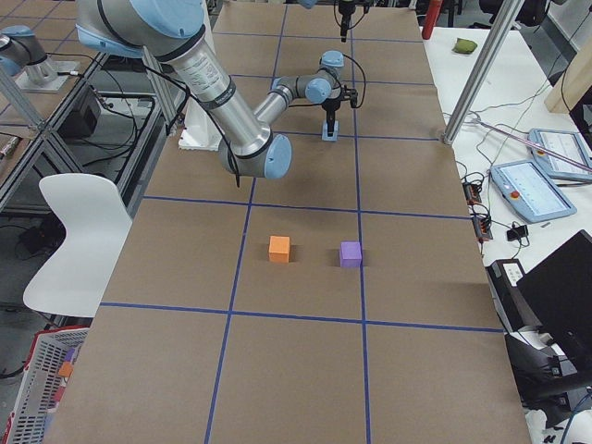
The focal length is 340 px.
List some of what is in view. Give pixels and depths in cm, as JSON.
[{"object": "red fire extinguisher", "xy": [432, 13], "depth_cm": 200.8}, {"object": "black laptop", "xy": [558, 290], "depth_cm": 87.6}, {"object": "green cloth bag", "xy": [462, 45], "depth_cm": 201.8}, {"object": "white plastic basket", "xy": [55, 351], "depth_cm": 166.4}]
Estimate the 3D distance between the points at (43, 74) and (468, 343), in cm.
216.6
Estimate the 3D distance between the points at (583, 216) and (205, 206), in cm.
146.3
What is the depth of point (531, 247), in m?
1.27
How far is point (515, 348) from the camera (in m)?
1.02
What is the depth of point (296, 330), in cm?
98.6
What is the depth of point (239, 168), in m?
0.93
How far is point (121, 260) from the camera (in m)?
1.12
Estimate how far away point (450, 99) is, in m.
1.76
